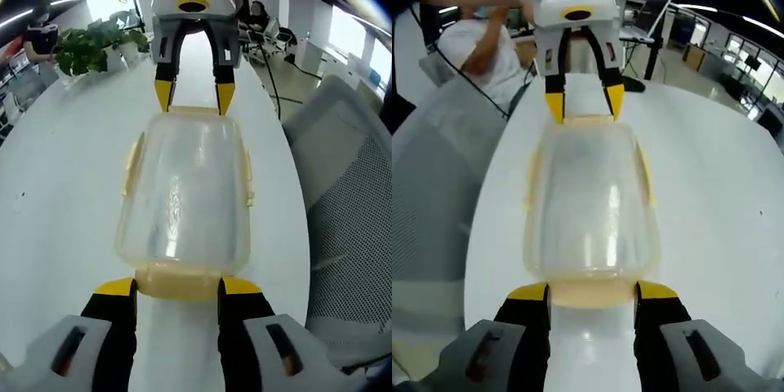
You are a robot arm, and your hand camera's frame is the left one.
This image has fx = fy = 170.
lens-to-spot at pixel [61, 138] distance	13.4 inches
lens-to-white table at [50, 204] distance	9.8 inches
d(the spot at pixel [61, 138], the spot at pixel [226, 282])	19.5 inches
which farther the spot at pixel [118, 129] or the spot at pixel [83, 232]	the spot at pixel [118, 129]
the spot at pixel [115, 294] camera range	3.1 inches
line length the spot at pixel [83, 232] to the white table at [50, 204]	4.6 inches
